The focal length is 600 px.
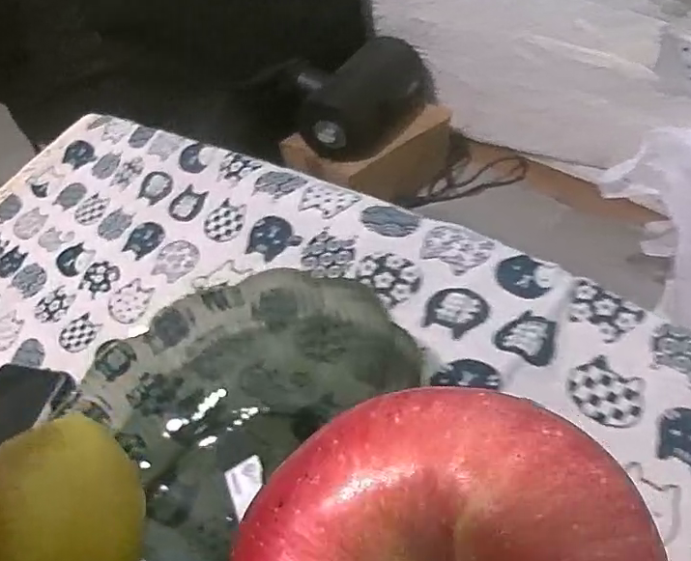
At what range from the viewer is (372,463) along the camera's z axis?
0.076m

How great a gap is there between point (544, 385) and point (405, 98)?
29.50 inches

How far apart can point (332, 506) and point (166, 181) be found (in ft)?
1.547

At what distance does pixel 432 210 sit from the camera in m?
0.971

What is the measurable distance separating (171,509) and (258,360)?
0.334ft

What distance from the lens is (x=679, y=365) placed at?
0.877 ft

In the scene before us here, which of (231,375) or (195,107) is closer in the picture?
(231,375)

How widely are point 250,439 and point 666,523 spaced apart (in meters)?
0.218

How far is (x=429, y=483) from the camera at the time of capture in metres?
0.070

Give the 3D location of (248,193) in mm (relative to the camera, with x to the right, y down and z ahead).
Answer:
(-73, -67, 447)

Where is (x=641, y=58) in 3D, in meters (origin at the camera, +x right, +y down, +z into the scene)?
(0.367, -0.314, 0.684)

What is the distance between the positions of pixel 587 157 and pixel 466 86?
0.231 meters

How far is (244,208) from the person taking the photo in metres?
0.443

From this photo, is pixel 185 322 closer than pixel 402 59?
Yes

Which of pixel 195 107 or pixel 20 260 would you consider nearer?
pixel 20 260

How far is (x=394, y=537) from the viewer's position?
0.228 ft

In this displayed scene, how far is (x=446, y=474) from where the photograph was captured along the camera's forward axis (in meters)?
0.070

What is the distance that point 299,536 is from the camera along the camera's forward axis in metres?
0.075

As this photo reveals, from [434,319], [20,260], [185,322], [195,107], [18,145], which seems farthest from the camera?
[18,145]

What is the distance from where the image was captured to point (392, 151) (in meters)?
0.925

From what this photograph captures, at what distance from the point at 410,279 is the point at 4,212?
461 mm

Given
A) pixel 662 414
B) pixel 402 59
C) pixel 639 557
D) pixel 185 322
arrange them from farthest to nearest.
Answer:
1. pixel 402 59
2. pixel 185 322
3. pixel 662 414
4. pixel 639 557

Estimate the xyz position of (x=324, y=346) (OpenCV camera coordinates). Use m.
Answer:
(-0.012, 0.037, 0.343)
